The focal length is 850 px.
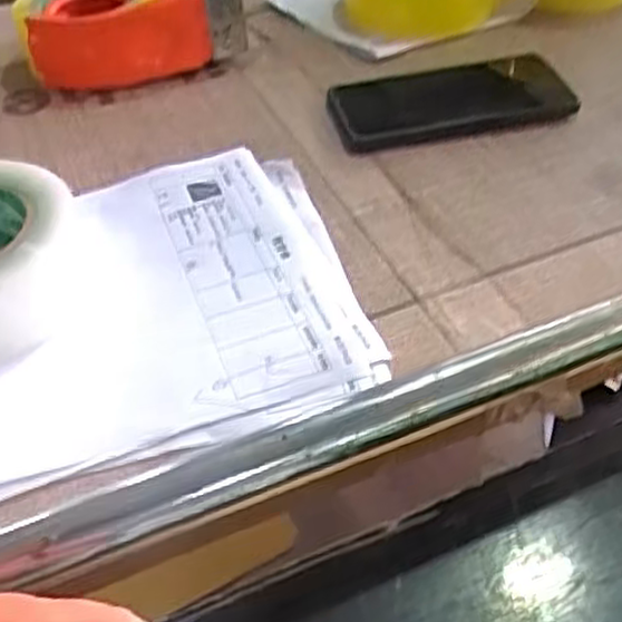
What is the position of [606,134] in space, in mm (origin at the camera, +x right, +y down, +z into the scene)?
(191, -114, 550)

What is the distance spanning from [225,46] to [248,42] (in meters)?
0.022

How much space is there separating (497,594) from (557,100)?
1.122ft

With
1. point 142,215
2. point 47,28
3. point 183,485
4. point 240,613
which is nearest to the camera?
point 183,485

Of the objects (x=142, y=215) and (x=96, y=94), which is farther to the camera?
(x=96, y=94)

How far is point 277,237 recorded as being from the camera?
486 mm

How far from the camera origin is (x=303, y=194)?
52.5cm

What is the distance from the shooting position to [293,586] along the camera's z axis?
1.270 feet

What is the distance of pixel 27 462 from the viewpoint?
391 mm

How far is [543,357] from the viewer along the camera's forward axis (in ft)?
1.247

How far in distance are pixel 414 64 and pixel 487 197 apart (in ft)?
0.516

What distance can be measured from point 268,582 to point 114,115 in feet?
1.179

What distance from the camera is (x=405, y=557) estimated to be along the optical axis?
0.390 m

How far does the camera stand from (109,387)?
423 millimetres

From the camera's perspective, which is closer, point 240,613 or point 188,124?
point 240,613

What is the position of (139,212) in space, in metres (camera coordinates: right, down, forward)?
(-0.103, -0.059, 0.510)

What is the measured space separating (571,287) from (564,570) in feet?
0.526

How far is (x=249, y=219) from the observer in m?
0.499

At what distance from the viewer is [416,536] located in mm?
396

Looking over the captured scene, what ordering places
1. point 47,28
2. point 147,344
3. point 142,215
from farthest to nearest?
1. point 47,28
2. point 142,215
3. point 147,344

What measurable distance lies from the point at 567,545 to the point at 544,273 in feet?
0.501

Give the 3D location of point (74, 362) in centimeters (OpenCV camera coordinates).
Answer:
(-12.1, 2.7, 43.6)
